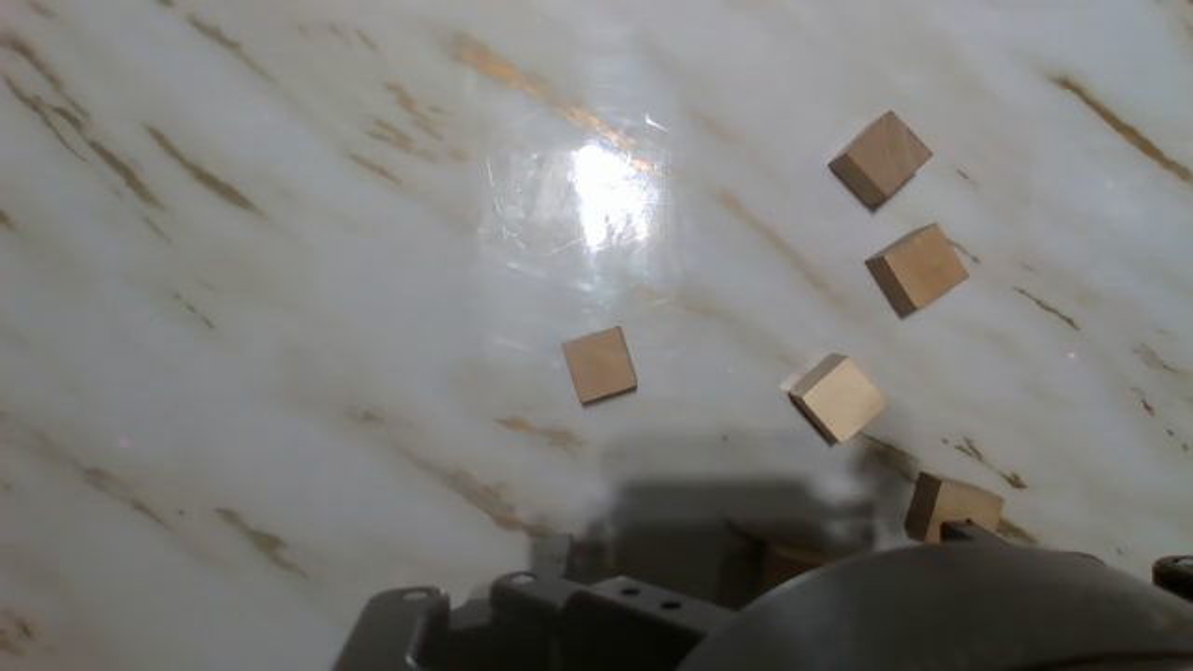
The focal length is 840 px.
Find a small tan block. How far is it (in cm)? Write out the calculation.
Position in the image: (839, 399)
Edge pixels: (812, 369), (861, 425)
Span in the image = √((861 − 812)² + (425 − 369)²) = 74 px
Real span ≈ 3.5 cm
Depth = focal length × real span ÷ span in the image = 840 × 3.5 ÷ 74 = 39.7 cm
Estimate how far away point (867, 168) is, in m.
0.39
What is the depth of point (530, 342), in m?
0.42
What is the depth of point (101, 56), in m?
0.42
